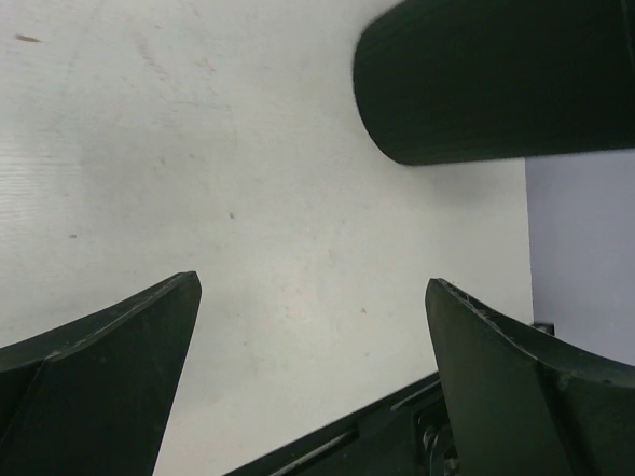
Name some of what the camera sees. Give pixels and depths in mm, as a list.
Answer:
- bin (510,70): 322 mm

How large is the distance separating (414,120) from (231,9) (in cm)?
19.6

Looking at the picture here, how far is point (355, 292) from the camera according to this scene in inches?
18.04

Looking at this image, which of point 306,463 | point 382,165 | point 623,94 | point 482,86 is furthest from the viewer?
point 382,165

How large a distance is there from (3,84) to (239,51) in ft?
0.591

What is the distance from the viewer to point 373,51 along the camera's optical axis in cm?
43.3

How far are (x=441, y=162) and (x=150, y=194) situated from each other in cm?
30.2

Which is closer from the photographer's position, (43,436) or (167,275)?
(43,436)

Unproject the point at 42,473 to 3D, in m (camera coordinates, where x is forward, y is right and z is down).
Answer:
(0.074, -0.048, 0.041)

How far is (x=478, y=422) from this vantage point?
0.325 feet

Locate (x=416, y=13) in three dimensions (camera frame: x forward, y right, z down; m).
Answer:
(0.388, 0.092, -0.208)

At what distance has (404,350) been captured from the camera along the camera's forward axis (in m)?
0.511

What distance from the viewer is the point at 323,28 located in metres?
0.434

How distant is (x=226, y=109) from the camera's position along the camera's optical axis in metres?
0.364

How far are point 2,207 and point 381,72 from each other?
1.114 feet

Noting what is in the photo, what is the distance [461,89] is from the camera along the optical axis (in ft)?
1.185

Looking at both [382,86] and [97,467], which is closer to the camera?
[97,467]

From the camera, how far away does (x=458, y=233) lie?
586 millimetres
